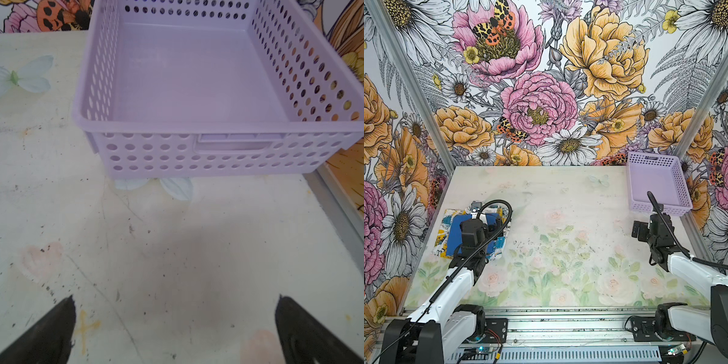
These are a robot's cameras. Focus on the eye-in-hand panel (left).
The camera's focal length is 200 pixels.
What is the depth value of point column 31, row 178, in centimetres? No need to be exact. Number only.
21
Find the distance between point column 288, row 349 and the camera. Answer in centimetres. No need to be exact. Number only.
8
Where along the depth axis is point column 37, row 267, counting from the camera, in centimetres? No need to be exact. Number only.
17
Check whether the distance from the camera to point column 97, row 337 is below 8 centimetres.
No.
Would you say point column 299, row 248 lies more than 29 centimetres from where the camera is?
No.
